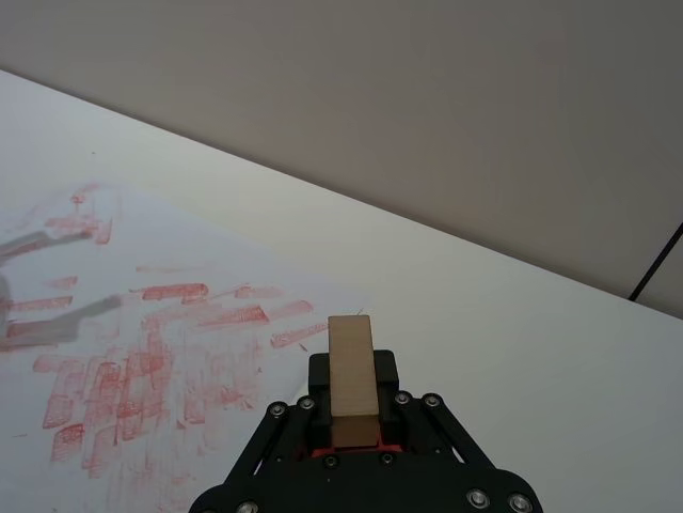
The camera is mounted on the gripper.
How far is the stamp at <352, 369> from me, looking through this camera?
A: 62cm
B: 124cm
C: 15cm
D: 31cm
C
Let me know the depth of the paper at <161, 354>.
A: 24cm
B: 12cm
A
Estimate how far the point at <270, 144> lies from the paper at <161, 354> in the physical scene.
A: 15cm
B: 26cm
B
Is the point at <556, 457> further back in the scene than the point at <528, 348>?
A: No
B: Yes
A
